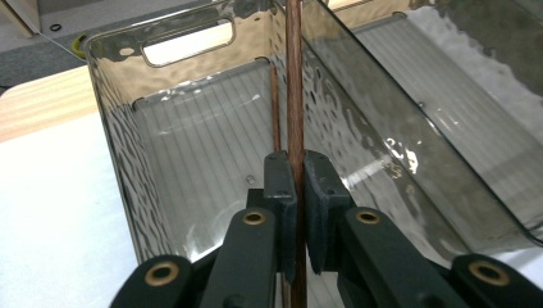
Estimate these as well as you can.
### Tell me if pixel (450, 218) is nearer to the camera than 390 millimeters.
Yep

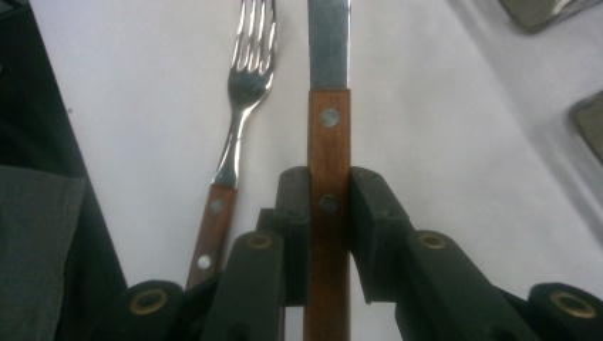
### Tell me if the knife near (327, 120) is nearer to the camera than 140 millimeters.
Yep

